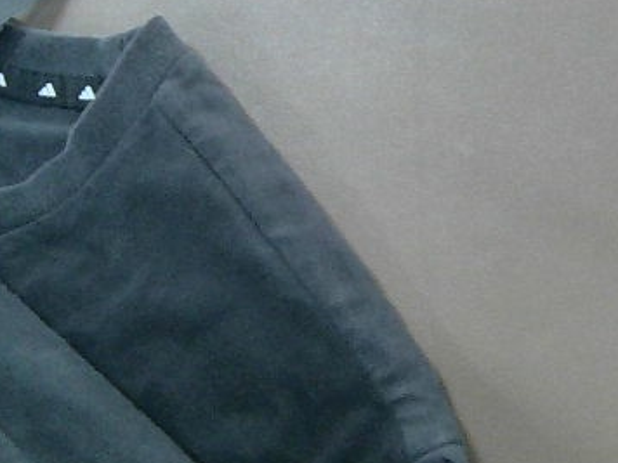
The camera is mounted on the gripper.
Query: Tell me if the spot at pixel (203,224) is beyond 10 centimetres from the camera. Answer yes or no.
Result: Yes
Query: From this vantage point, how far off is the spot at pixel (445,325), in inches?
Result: 8.0
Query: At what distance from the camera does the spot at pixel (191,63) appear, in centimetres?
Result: 23.3
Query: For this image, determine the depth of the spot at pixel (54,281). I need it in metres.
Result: 0.247
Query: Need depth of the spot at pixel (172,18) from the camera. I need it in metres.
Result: 0.253
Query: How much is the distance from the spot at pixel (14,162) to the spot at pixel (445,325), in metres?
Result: 0.149
